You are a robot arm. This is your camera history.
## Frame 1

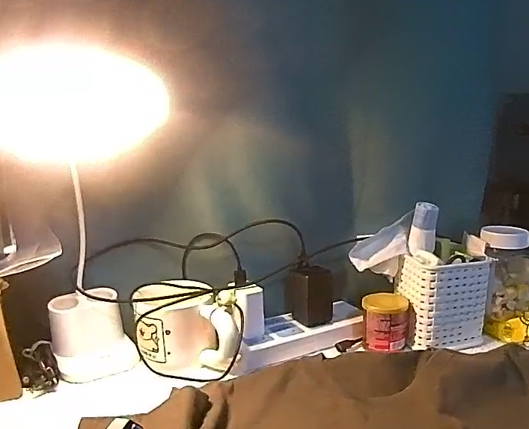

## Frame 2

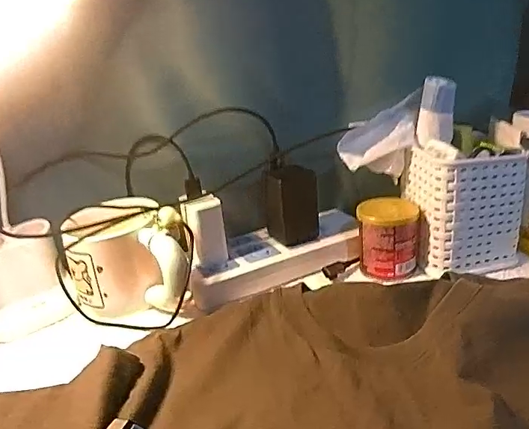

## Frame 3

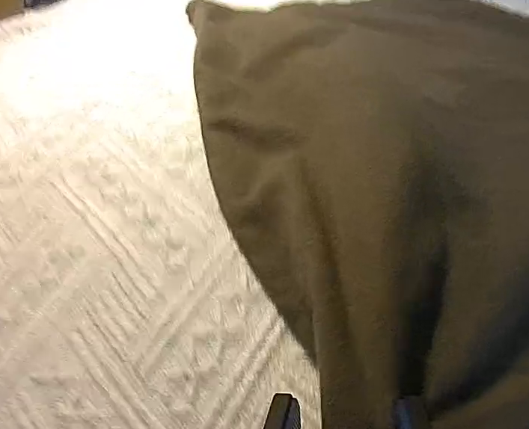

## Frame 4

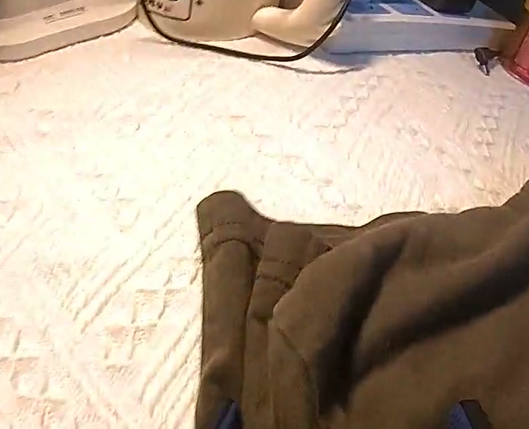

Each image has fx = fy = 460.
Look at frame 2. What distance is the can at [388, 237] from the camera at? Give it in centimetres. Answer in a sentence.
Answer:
The z-distance from the camera to the can at [388, 237] is 38.9 centimeters.
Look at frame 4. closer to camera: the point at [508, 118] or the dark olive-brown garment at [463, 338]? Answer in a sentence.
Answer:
When the point at [508, 118] and the dark olive-brown garment at [463, 338] are compared by distance to the camera, the closer is the dark olive-brown garment at [463, 338].
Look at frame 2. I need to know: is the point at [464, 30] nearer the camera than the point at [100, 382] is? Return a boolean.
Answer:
False
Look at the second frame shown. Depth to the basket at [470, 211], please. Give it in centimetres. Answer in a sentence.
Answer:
The distance from the camera to the basket at [470, 211] is 36.8 centimeters.
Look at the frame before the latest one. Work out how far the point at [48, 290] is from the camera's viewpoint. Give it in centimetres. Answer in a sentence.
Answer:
The point at [48, 290] has a depth from the camera of 16.6 centimeters.
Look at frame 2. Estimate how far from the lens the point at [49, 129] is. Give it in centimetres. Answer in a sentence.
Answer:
Measured from the camera, the point at [49, 129] is 40.9 centimeters away.
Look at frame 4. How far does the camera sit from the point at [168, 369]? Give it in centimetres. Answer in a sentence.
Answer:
The scene depth at the point at [168, 369] is 13.4 centimeters.
